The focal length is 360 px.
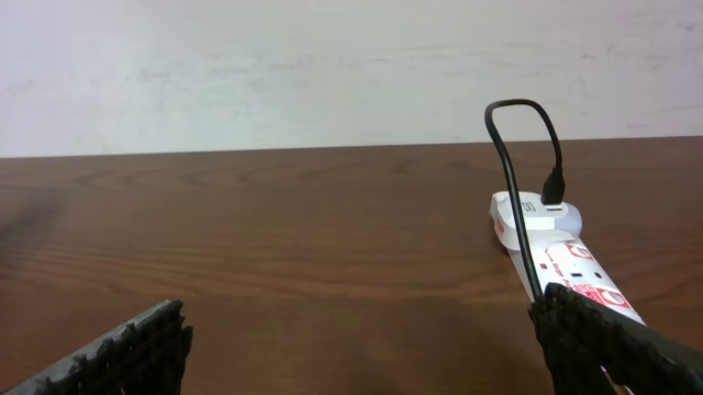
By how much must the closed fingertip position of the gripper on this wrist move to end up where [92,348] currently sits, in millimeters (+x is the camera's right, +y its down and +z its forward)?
(-52, -4, -22)

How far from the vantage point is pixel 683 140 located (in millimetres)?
548

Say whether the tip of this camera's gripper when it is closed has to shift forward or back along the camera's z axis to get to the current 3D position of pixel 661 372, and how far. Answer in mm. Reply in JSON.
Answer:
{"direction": "back", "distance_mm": 36}

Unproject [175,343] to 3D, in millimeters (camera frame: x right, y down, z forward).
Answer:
(-49, 42, 100)

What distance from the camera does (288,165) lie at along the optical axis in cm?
58.0

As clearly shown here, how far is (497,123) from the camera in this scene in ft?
1.922

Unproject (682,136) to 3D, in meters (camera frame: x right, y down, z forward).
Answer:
(0.531, -0.094, 0.560)

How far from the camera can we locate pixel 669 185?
442 millimetres

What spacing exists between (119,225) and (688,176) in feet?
2.439

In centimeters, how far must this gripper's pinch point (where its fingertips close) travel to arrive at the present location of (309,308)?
23.5

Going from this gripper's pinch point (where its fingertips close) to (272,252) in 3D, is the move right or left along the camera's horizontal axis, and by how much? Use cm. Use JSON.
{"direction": "left", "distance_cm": 8.2}

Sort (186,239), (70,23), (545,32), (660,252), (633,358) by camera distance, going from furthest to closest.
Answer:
(70,23) > (545,32) > (186,239) > (660,252) > (633,358)

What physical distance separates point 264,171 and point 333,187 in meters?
0.130

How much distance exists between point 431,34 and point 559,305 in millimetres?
520

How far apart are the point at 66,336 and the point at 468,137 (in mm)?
581

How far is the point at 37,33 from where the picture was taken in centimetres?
57.6

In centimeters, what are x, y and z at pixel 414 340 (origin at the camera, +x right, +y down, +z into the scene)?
(5.2, 11.4, 28.0)

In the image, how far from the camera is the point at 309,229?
0.422 m

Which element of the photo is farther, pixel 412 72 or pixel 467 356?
pixel 412 72

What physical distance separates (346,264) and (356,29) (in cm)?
36.2

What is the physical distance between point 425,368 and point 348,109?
43.6 cm

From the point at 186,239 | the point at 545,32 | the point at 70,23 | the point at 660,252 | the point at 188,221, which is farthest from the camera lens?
the point at 70,23

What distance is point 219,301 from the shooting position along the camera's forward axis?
1.092ft

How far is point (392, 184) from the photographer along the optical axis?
0.498 metres

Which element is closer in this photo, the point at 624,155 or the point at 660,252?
the point at 660,252

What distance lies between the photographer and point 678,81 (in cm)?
52.4

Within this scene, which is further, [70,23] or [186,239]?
[70,23]
